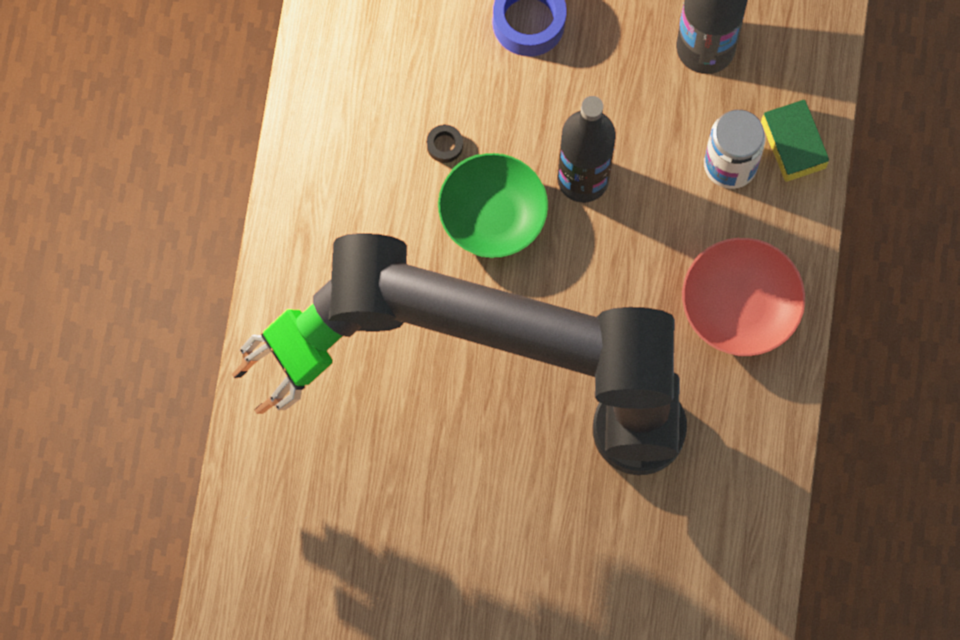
- width of the bowl near (743, 296) in scene (m): 0.17
- the sponge longest visible dimension (m): 0.11
- the sponge real width (m): 0.07
